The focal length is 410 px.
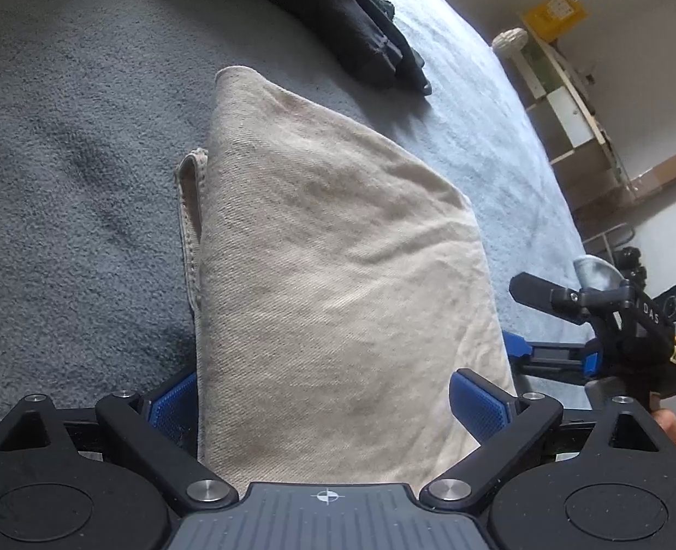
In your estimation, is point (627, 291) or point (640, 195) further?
point (640, 195)

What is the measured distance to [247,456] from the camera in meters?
0.103

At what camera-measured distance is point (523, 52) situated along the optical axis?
5.001ft

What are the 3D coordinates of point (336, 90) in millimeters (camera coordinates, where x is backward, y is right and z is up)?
(-273, -1, 132)

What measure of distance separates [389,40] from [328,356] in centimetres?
27.9

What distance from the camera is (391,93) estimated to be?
337 millimetres

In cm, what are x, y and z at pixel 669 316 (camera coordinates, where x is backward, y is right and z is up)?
(-23.6, 25.5, -3.2)

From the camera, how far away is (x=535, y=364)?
0.290 metres

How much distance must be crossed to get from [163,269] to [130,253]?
0.047 ft

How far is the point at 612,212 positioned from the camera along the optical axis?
150.1 centimetres

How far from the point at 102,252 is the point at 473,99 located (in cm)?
57.4

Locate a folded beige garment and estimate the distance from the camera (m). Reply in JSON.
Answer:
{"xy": [328, 256], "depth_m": 0.144}

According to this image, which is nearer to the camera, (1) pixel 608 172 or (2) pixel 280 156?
(2) pixel 280 156

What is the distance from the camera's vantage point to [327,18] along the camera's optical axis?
26.4 cm

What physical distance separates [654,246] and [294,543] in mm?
1968

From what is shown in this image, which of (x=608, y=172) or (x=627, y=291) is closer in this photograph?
(x=627, y=291)

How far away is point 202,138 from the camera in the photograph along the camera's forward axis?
17.9cm

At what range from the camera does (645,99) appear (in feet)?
4.734
